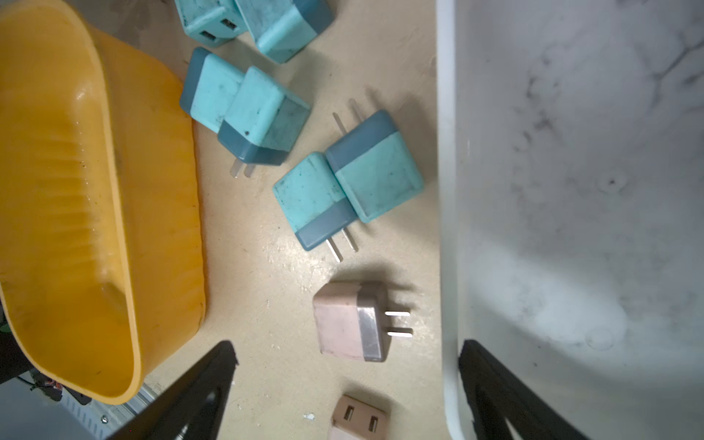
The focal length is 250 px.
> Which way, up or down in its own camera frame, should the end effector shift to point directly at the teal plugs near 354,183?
up
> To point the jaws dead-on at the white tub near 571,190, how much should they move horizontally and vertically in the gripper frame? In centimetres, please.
right by 11.6 cm, up by 4.3 cm
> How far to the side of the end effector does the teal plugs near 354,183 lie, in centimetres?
right by 0.2 cm
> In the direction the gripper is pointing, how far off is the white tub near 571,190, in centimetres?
around 6.0 cm
